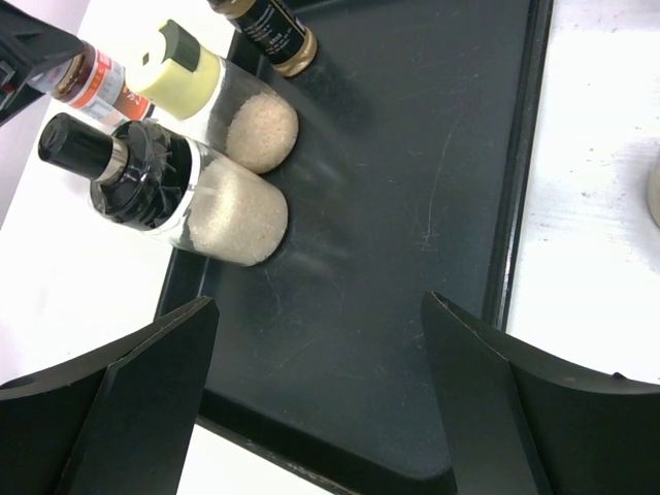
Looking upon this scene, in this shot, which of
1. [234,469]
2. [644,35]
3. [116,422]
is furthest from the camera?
[234,469]

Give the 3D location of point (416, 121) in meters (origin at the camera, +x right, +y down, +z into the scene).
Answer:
(0.053, -0.081, 0.253)

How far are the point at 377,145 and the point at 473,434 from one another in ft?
0.664

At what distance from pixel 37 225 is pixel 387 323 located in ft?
1.591

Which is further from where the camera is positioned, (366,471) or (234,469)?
(234,469)

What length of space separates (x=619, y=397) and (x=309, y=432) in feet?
0.712

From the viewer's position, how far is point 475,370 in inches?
3.67

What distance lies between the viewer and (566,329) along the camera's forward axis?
7.34 inches

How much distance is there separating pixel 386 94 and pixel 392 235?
0.326 feet

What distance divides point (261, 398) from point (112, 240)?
0.244 metres

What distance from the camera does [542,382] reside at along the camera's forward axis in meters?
0.068

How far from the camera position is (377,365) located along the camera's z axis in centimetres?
22.8

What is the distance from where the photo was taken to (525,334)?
195 mm

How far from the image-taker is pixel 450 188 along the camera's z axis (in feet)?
0.760

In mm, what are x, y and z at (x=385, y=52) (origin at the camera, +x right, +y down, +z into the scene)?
(37, -138, 280)

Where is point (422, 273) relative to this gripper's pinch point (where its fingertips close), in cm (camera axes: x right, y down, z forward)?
(5.6, -0.7, 7.9)

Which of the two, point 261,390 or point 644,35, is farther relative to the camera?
point 261,390

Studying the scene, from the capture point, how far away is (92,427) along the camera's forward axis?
0.072 m

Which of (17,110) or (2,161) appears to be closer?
(17,110)

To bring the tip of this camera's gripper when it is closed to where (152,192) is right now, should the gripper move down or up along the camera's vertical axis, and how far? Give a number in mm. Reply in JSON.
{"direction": "up", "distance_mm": 49}

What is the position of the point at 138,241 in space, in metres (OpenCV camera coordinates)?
(-0.180, -0.009, 0.376)

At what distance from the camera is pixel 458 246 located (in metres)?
0.221

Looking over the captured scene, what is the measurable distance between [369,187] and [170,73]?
0.132 m

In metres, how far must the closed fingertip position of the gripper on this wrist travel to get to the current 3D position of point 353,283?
0.102

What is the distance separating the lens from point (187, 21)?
1.402ft

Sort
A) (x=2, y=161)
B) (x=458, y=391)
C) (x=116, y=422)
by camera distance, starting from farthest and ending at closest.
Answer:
1. (x=2, y=161)
2. (x=458, y=391)
3. (x=116, y=422)

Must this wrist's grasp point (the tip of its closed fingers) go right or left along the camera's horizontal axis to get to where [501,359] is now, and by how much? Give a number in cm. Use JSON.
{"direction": "right", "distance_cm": 4.1}
